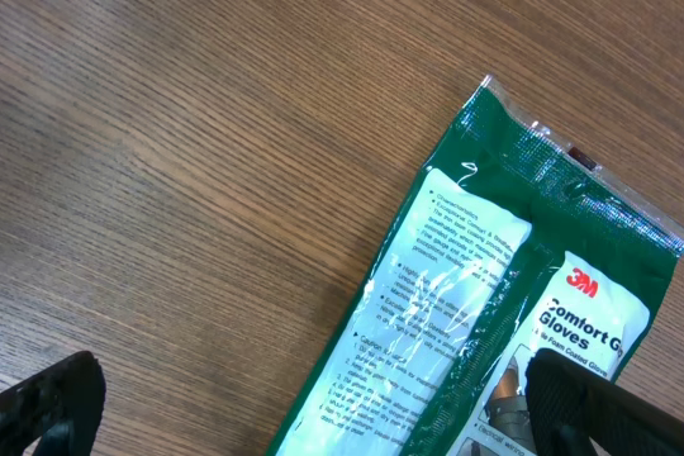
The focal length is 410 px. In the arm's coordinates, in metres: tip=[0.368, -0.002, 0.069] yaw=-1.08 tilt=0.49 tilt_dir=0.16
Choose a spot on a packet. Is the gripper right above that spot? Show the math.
Packet: pixel (528, 253)
Going straight down, the gripper lands at: (282, 308)
Error right in the picture ≈ 0.108 m
Error up in the picture ≈ 0.023 m
Picture right, in the arm's axes = (cos(yaw), sin(yaw)) = (cos(-1.08), sin(-1.08)) = (0.471, -0.882)
Picture up, in the arm's axes = (-sin(yaw), cos(yaw)) = (0.882, 0.471)
Move = error right × picture right + error up × picture up = 0.108 × (0.471, -0.882) + 0.023 × (0.882, 0.471) = (0.071, -0.084) m
Target = tip + move = (0.368, -0.002) + (0.071, -0.084) = (0.439, -0.086) m
Distance to move = √(0.071² + (-0.084)²) = 0.110 m
Lined up (within 0.02 m)? 0.110 ≥ 0.02, so no
